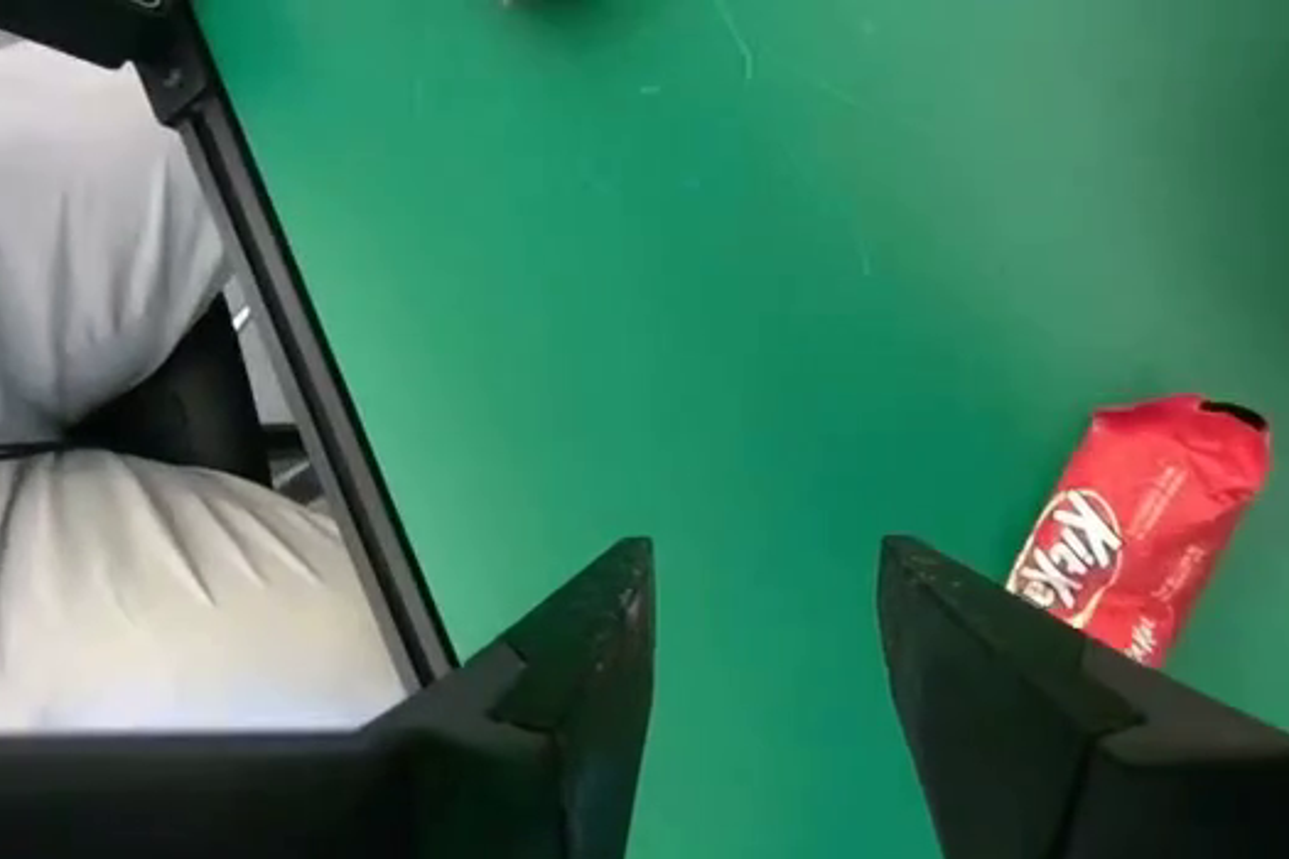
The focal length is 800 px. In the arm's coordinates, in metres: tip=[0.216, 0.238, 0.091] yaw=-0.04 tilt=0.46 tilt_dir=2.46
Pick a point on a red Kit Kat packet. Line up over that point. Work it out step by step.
Red Kit Kat packet: pixel (1135, 531)
Spot straight below the gripper: (877, 484)
Error right in the picture ~ 0.053 m
Error up in the picture ~ -0.004 m
Picture right, in the arm's axes = (cos(yaw), sin(yaw)) = (cos(-0.04), sin(-0.04)) = (0.999, -0.040)
Picture up, in the arm's axes = (-sin(yaw), cos(yaw)) = (0.040, 0.999)
Move = error right * picture right + error up * picture up = 0.053 * (0.999, -0.040) + (-0.004) * (0.040, 0.999) = (0.053, -0.006) m
New position = tip + move = (0.216, 0.238) + (0.053, -0.006) = (0.269, 0.232) m
Distance to move = sqrt(0.053**2 + (-0.006)**2) = 0.053 m
Lined up already (within 0.02 m)? 0.053 >= 0.02, so no
